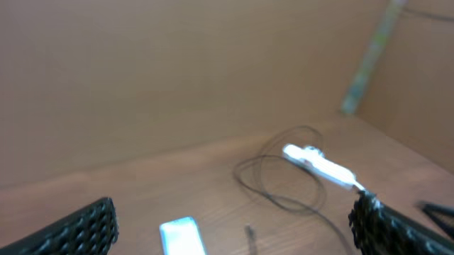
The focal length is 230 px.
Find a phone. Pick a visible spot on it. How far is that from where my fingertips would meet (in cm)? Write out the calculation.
Where the fingertips would meet: at (225, 209), depth ≈ 9.5 cm
Phone: at (180, 234), depth ≈ 51.3 cm
Ahead = object depth - fingertip depth = 51.3 - 9.5 = 41.8 cm
Right of the fingertips ≈ -10.4 cm
Down from the fingertips ≈ 20.4 cm
Distance = sqrt(ahead^2 + right^2 + down^2) = sqrt(41.8^2 + (-10.4)^2 + 20.4^2) = 47.7 cm
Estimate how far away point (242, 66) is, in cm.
70.2
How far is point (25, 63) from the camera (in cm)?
46.1
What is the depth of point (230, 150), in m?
0.776
